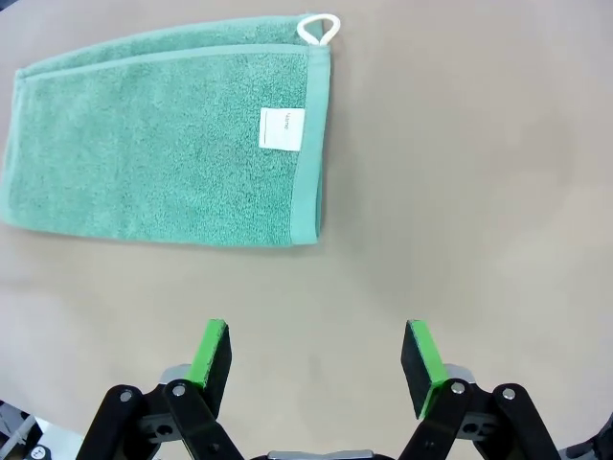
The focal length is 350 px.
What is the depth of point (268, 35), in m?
0.239
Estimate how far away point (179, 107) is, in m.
0.254
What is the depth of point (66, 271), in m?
0.306
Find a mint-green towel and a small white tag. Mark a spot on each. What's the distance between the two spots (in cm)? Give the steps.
Mint-green towel: pixel (139, 131), depth ≈ 26.1 cm
Small white tag: pixel (282, 125), depth ≈ 25.3 cm
Offset in the image plane ≈ 12.3 cm
Depth offset = 26.1 - 25.3 = 0.8 cm
Straight-line distance = √(offset in the image plane² + depth offset²) = √(12.3² + 0.8²) = 12.3 cm
